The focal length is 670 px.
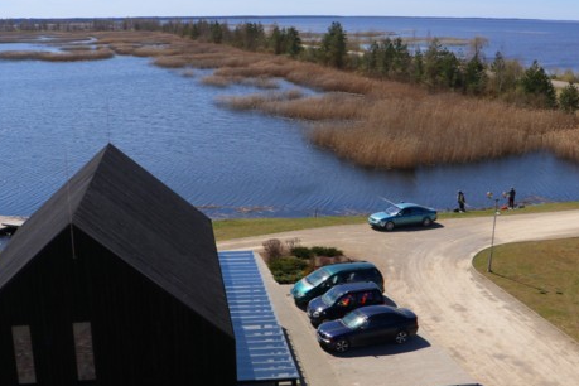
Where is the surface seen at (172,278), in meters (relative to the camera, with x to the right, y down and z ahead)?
(-3.09, 2.26, 17.81)

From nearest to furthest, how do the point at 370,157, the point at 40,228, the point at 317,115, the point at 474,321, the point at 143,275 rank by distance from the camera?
the point at 143,275, the point at 40,228, the point at 474,321, the point at 370,157, the point at 317,115

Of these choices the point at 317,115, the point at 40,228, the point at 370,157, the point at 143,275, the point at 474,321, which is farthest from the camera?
the point at 317,115

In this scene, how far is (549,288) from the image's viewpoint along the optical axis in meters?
29.9

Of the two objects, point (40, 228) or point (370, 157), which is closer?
point (40, 228)

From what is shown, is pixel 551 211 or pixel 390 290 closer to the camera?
pixel 390 290

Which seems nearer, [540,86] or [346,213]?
[346,213]

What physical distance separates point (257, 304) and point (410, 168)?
37.8 m

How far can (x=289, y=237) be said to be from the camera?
122ft

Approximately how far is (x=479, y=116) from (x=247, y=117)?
26661 mm

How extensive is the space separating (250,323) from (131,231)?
4880 millimetres

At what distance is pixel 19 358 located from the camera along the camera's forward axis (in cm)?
1658

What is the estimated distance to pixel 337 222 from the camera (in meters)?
41.2

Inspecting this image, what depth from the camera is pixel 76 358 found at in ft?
54.7

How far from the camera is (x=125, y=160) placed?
25.3 m

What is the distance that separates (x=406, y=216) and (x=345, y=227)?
3.66m

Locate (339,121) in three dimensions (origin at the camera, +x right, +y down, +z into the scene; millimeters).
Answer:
(5443, -7629, 72290)

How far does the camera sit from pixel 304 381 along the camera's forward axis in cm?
2237

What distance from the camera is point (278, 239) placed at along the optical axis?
3682 cm

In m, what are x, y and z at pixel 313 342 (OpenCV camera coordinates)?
(0.91, 5.68, 25.28)

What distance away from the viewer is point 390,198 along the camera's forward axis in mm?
50477

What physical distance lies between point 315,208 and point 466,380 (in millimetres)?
26621

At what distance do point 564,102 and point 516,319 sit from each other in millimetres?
53052
